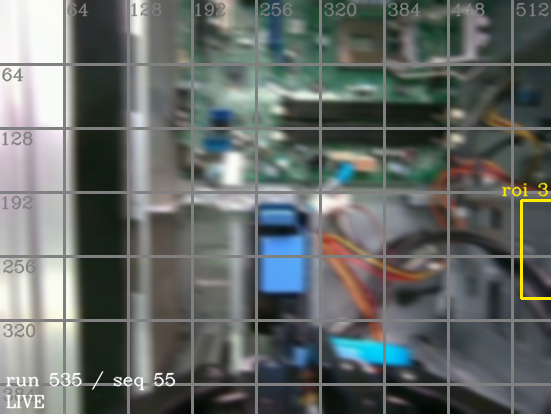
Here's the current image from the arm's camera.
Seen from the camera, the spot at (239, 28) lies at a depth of 29 centimeters.
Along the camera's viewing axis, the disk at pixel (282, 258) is 16 centimeters out.
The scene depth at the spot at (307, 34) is 29 centimeters.
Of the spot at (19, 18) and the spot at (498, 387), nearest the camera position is the spot at (498, 387).
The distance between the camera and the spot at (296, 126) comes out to 29 centimeters.
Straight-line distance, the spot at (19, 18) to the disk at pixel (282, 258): 33 centimeters.
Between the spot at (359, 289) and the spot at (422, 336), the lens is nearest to the spot at (359, 289).
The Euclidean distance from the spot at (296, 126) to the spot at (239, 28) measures 10 centimeters.
